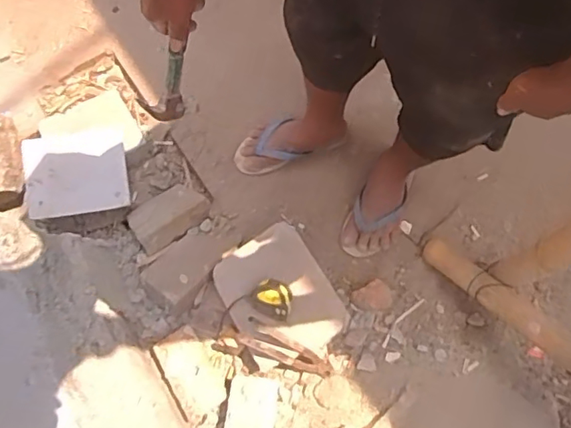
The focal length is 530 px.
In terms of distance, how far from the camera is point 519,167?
4.027 feet

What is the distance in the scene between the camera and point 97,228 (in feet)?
3.946

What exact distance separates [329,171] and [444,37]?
0.676 meters

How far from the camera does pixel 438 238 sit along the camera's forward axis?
44.50 inches

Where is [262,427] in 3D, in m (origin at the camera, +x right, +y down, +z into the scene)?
(-0.037, 0.367, 1.019)

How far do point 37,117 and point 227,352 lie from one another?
71.9 cm

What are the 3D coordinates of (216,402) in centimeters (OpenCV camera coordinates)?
(-12.4, 33.7, 106.0)

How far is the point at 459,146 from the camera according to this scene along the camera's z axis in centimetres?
76.8

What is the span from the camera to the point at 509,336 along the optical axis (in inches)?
43.38

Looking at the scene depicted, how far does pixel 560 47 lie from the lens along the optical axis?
1.580 feet

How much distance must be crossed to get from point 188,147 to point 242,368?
499mm

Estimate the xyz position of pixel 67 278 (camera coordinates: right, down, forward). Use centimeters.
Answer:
(-37.2, 10.3, 95.9)

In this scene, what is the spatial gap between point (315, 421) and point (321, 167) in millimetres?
504

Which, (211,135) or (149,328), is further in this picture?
(211,135)

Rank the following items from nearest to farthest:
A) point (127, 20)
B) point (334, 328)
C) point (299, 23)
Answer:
point (299, 23)
point (334, 328)
point (127, 20)

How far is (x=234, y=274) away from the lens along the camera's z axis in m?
1.081

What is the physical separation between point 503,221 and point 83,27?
1145 millimetres

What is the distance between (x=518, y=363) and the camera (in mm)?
1085

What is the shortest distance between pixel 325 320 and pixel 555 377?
18.49 inches

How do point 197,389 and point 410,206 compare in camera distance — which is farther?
point 410,206

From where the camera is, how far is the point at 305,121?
118.9 centimetres

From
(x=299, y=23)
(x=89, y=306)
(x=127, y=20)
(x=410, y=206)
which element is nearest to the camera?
(x=299, y=23)

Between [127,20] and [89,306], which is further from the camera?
[127,20]
